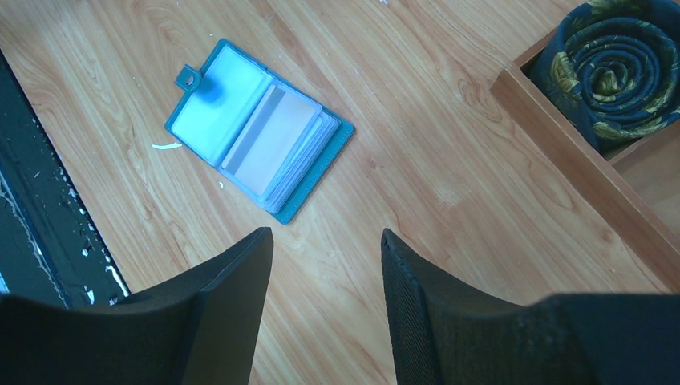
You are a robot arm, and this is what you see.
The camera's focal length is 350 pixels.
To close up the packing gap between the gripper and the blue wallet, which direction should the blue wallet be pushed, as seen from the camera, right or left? right
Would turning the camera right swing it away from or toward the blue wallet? away from
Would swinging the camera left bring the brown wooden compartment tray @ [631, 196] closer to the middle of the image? no
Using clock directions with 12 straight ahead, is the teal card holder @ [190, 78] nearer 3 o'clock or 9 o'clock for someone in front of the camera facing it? 3 o'clock
